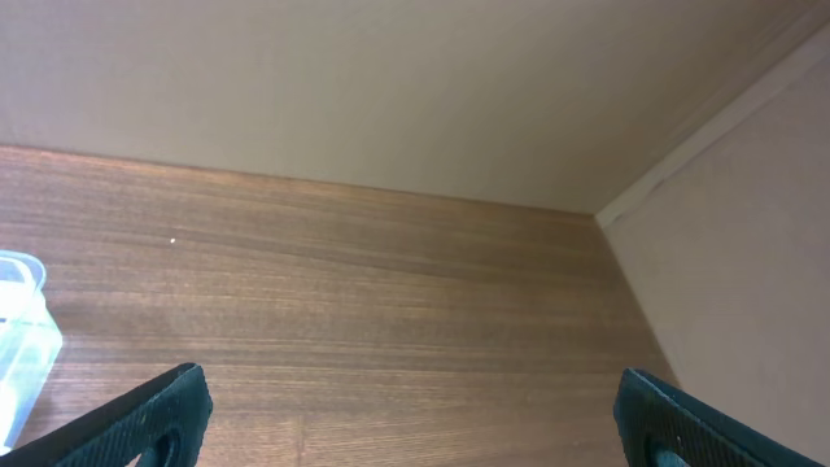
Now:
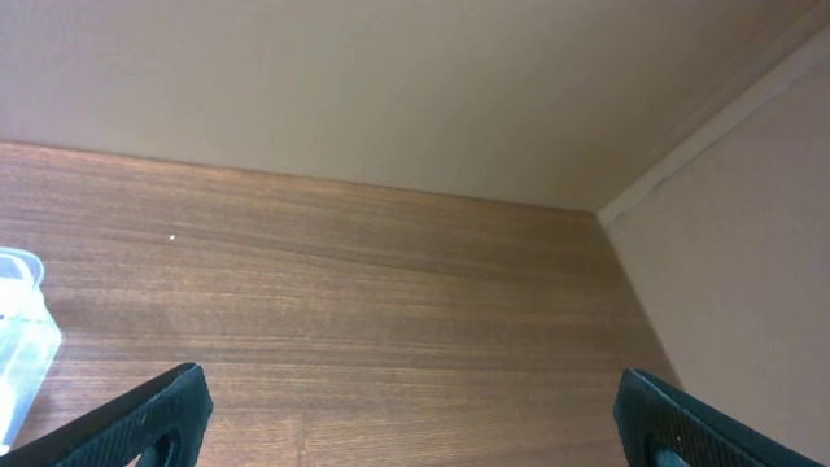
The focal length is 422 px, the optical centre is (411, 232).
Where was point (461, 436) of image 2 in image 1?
[460, 437]
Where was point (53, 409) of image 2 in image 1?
[54, 411]
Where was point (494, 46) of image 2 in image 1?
[492, 49]
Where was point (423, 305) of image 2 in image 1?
[422, 307]
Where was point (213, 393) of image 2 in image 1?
[213, 394]
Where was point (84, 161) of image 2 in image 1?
[85, 165]
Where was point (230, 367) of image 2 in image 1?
[230, 369]
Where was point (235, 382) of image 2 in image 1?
[235, 383]
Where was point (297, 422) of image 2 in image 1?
[297, 423]
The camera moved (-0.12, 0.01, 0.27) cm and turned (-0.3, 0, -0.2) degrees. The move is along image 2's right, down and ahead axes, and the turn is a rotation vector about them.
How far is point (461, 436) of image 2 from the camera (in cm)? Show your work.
In image 1: (460, 437)
Lens distortion: small
Without the rotation = (460, 437) rotated by (0.3, 0, 0.2) degrees = (459, 434)
Parallax in x = 459 − 461 = -2 px, too small to triangulate
Estimated depth ≈ 40.7 cm
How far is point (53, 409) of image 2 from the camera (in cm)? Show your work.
In image 1: (54, 411)
Lens distortion: small
Without the rotation = (54, 411) rotated by (0.3, 0, 0.2) degrees = (54, 407)
Parallax in y = 407 − 409 = -2 px, too small to triangulate
Estimated depth ≈ 31.2 cm
